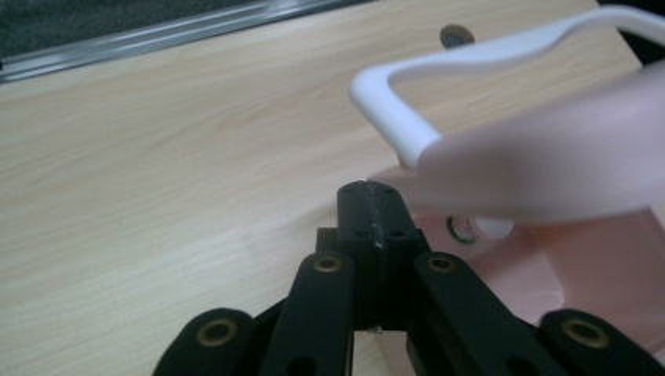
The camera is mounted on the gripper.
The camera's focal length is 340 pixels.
distance camera the spot at pixel (171, 332) 30 cm.
Can you measure the spot at pixel (148, 285) to the spot at pixel (268, 262)? 11 cm.
Quick one: depth of the spot at pixel (68, 304)? 30 cm.
Of the spot at pixel (369, 157) and the spot at pixel (140, 278), which lies nearer to the camera? The spot at pixel (140, 278).
Quick one: depth of the spot at pixel (181, 47)? 38 cm.
Give me the range from the camera to the spot at pixel (148, 285). 31 cm.
